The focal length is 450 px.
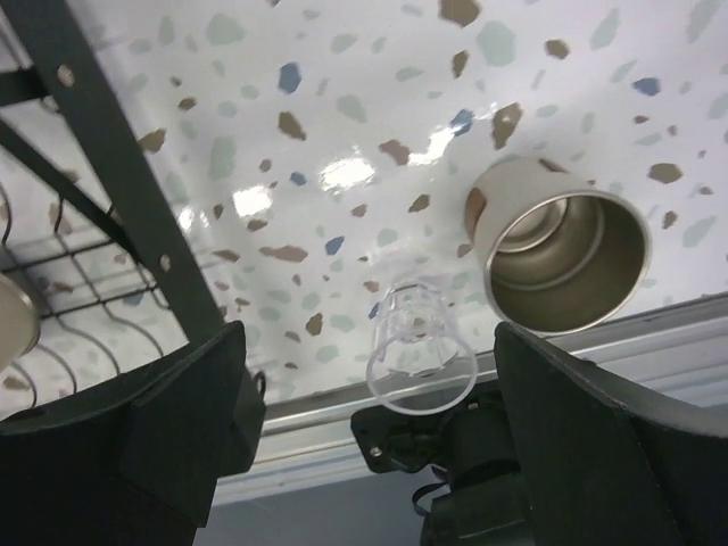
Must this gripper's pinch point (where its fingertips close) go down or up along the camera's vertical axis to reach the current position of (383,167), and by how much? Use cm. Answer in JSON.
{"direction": "up", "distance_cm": 8.5}

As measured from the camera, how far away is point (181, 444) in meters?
0.099

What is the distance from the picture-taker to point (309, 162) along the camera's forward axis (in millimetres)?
268

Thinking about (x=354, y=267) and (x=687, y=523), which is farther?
(x=354, y=267)

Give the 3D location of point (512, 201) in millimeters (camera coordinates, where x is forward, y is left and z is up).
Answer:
(212, -66, 37)

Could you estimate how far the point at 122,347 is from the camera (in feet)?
1.092

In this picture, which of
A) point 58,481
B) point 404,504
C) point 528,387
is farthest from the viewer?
point 404,504

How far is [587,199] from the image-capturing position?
24.0cm

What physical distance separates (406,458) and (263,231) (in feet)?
0.746

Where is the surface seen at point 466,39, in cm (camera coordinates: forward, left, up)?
(23.6, -5.0, 12.8)

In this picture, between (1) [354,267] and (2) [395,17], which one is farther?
(1) [354,267]

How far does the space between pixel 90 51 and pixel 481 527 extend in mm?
318

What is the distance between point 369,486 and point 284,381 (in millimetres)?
139

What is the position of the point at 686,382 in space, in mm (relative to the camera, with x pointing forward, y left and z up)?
(354, -251, -82)

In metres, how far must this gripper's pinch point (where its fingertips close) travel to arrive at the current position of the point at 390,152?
0.149

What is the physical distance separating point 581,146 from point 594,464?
230mm

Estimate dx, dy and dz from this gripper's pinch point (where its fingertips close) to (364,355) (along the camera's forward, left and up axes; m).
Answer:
(0.190, 0.005, -0.039)

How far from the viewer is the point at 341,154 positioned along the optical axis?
26.6cm

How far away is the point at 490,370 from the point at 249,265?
0.198 meters

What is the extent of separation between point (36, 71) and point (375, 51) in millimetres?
155

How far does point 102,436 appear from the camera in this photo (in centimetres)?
7.1

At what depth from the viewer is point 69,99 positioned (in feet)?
0.632

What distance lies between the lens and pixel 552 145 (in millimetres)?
264

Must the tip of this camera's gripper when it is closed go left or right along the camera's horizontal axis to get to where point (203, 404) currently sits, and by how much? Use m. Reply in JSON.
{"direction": "left", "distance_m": 0.041}

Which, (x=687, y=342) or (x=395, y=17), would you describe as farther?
(x=687, y=342)

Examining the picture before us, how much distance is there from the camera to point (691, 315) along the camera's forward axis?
0.324m

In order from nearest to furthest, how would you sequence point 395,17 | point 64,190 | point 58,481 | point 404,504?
point 58,481 < point 64,190 < point 395,17 < point 404,504
